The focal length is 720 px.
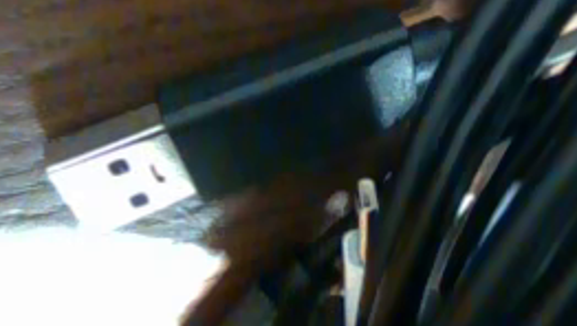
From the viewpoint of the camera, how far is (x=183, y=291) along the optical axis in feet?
0.337

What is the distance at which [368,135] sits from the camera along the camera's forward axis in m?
0.087

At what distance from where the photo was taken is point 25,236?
0.085 metres

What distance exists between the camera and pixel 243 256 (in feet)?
0.338

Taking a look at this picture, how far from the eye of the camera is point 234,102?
77mm

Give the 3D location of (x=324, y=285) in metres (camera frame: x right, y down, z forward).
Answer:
(0.005, 0.016, 0.097)

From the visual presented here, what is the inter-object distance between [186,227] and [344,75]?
0.100ft

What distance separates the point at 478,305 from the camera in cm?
6.6

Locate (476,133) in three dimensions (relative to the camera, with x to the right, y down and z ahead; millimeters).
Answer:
(20, -3, 74)

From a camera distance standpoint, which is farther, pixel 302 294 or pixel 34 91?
pixel 302 294

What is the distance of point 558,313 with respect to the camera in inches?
2.48

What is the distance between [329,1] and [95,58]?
1.02 inches

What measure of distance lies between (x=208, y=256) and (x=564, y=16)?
0.184ft

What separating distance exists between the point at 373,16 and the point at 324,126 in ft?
0.046

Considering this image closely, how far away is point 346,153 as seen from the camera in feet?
0.317

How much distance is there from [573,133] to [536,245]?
0.011 m

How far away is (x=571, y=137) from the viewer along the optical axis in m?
0.065

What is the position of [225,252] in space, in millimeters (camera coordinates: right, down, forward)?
(-8, 12, 101)
